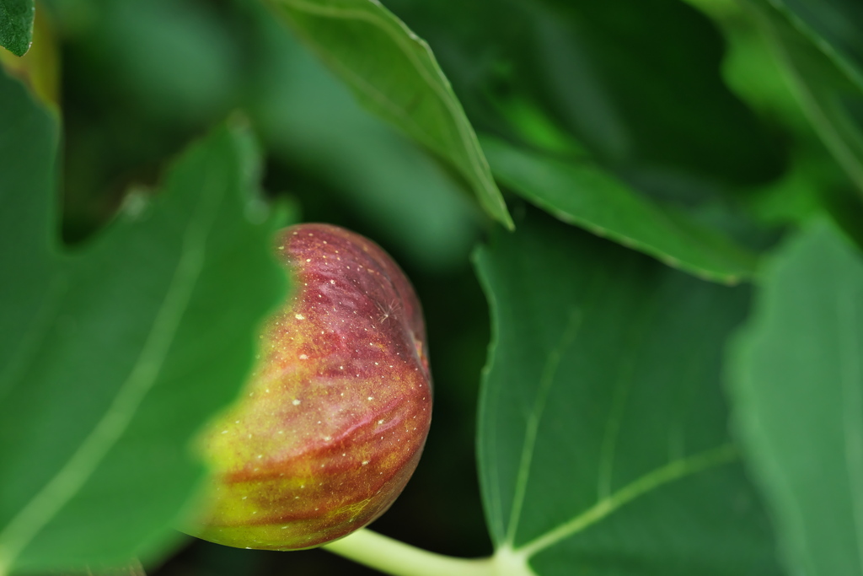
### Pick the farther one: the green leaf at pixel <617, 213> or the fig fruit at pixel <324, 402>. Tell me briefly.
The green leaf is the farther one.

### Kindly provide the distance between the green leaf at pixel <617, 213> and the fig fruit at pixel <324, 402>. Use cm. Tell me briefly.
Looks like 7.7 cm.

